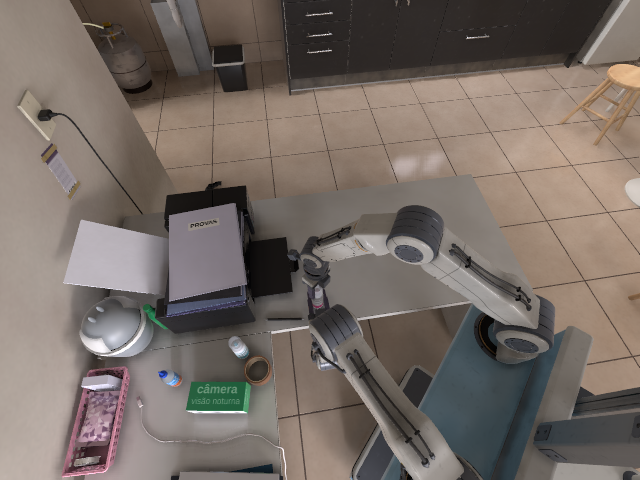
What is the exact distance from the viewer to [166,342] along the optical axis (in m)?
1.080

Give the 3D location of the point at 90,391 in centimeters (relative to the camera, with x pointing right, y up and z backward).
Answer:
(-67.0, -44.2, -96.8)

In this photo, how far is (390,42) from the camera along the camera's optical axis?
271.8 cm

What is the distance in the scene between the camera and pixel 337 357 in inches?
25.00

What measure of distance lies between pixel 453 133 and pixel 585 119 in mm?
1157

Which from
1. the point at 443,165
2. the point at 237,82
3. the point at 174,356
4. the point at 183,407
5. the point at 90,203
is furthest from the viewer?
the point at 237,82

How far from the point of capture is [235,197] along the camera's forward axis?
1181mm

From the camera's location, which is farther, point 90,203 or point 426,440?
point 90,203

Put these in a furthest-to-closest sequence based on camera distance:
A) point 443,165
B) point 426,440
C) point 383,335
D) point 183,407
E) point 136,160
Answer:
1. point 443,165
2. point 383,335
3. point 136,160
4. point 183,407
5. point 426,440

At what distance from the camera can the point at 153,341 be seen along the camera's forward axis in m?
1.082

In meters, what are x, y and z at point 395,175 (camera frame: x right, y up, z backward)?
(0.562, 0.480, -2.469)

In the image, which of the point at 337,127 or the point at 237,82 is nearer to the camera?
the point at 337,127

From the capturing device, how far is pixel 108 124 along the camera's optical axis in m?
1.344

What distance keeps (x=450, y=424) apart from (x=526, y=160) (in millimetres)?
2470

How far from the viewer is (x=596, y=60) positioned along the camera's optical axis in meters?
3.114

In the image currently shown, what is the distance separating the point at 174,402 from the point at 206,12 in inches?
122.38

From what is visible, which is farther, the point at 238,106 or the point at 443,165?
the point at 238,106

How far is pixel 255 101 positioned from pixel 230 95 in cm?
25.0

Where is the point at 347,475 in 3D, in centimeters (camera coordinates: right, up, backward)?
(12.5, -106.7, -150.3)

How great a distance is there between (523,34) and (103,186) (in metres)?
3.386

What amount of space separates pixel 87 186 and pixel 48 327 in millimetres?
498

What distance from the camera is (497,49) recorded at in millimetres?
2916

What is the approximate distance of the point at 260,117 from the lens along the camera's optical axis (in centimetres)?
282.6
